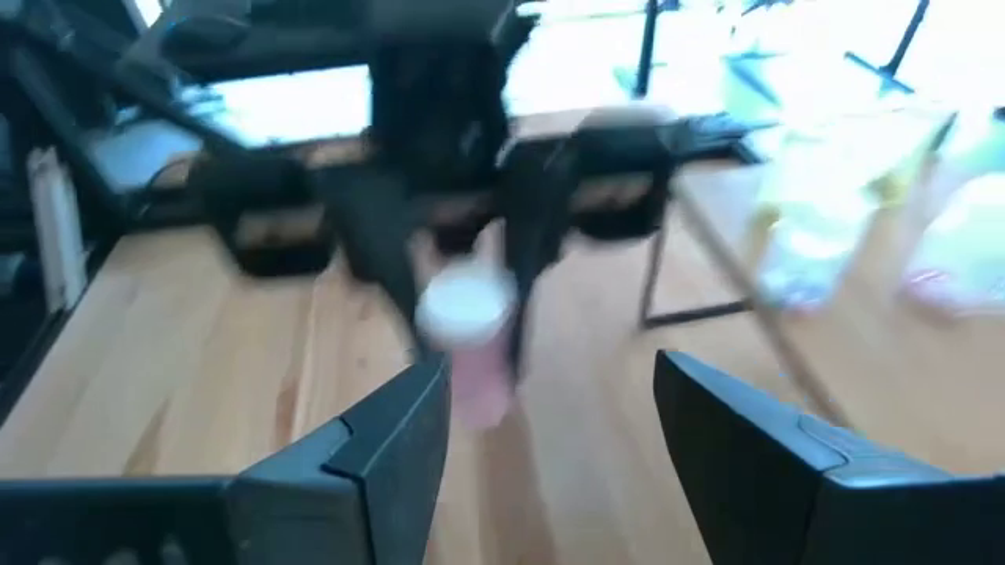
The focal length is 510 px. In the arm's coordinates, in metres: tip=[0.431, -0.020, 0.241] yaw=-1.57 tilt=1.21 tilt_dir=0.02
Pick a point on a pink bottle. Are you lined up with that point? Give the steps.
Pink bottle: pixel (468, 297)
Spot straight below the gripper: below the image
Error right in the image ~ -0.025 m
Error up in the image ~ 0.041 m
Image right, in the arm's axes = (cos(yaw), sin(yaw)) = (cos(-1.57), sin(-1.57)) = (0.001, -1.000)
Image up, in the arm's axes = (-sin(yaw), cos(yaw)) = (1.000, 0.001)
Move = error right * image right + error up * image up = -0.025 * (0.001, -1.000) + 0.041 * (1.000, 0.001) = (0.041, 0.025) m
Goal = tip + move = (0.431, -0.020) + (0.041, 0.025) = (0.472, 0.005) m
Length of the move = sqrt(0.041**2 + 0.025**2) = 0.048 m
Lined up (within 0.02 m)? 0.048 >= 0.02, so no
